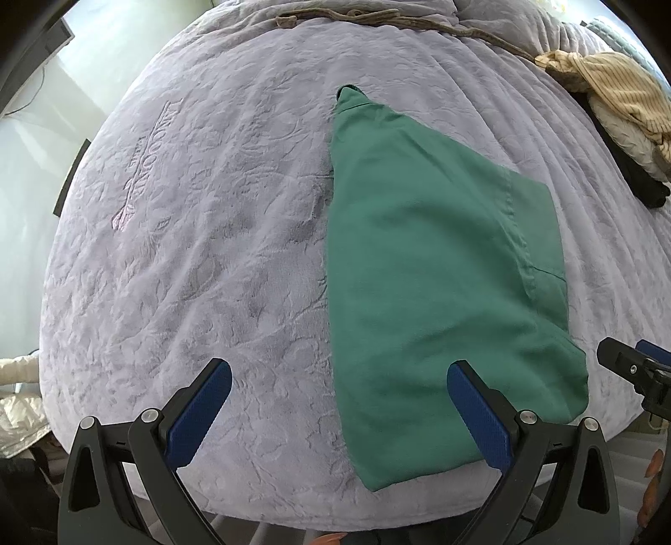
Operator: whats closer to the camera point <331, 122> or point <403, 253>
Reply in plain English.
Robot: Point <403, 253> sits closer.
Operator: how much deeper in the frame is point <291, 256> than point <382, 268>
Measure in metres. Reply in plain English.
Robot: My estimate is 0.036 m.
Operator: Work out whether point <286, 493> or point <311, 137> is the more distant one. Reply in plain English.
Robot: Point <311, 137> sits farther back.
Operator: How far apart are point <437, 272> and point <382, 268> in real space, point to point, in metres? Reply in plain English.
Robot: Looks like 0.046 m.
